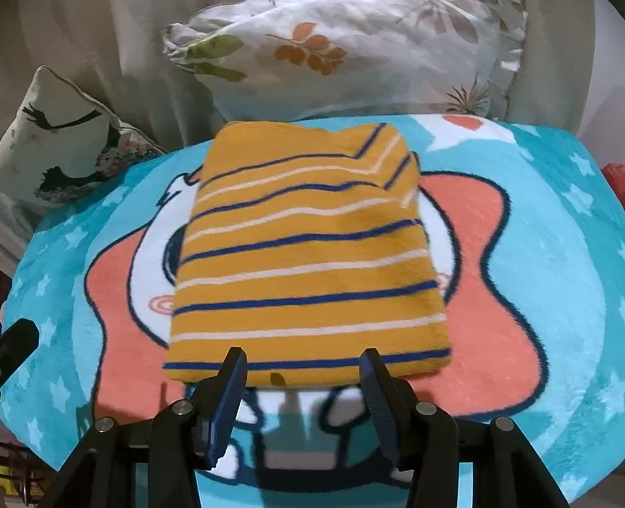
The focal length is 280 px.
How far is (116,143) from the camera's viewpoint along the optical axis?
13.64 inches

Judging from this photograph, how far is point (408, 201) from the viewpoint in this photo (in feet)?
0.641

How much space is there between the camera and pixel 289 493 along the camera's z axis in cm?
13.9

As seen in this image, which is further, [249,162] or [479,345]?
[249,162]

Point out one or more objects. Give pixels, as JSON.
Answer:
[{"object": "teal cartoon blanket", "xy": [578, 287]}]

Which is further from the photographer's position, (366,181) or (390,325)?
(366,181)

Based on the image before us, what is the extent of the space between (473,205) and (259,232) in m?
0.208

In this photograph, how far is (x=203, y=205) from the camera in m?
0.223

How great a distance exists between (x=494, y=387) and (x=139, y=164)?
556 mm

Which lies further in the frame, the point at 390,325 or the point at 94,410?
the point at 94,410

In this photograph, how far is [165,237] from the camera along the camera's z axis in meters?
0.286

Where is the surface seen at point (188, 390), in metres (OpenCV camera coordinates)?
(-0.102, 0.111, 0.192)

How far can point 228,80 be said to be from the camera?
0.302m

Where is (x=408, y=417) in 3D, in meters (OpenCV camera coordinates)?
(0.029, 0.048, 0.068)

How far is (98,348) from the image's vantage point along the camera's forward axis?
22.6 cm

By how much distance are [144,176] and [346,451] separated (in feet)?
1.489

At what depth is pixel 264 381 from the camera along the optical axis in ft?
0.514

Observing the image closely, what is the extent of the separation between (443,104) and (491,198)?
17.7 centimetres
